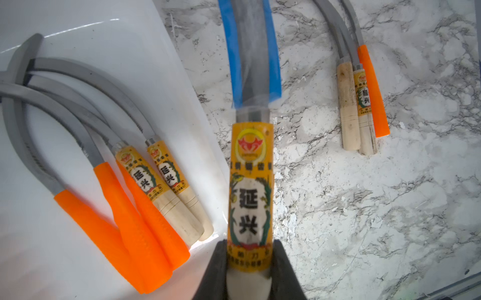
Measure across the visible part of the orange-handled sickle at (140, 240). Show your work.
Physical span ≈ 14.2 cm
Opposite edges: (109, 165), (160, 285)
Span in the image = √((160 - 109)² + (285 - 165)²) = 130 px
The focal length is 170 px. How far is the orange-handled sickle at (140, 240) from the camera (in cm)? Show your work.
Depth = focal length × physical span / span in the image = 170 × 14.2 / 130 = 18.6 cm
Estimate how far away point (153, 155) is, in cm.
20.0
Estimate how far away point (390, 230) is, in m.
0.31
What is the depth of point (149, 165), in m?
0.20
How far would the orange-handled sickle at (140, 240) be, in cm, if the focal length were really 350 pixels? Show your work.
Depth = focal length × physical span / span in the image = 350 × 14.2 / 130 = 38.2 cm
